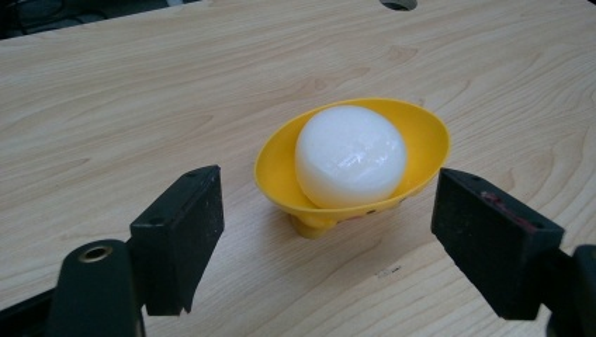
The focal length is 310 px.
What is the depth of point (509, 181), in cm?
24.5
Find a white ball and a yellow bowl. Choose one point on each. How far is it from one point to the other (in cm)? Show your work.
White ball: at (350, 146), depth: about 17.2 cm
Yellow bowl: at (420, 127), depth: about 20.5 cm
Gap in the image plane: about 5.6 cm
Depth gap = 20.5 - 17.2 = 3.3 cm
Distance = sqrt(gap in the image plane^2 + depth gap^2) = sqrt(5.6^2 + 3.3^2) = 6.5 cm
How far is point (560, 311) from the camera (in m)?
0.062
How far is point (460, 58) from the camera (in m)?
0.327
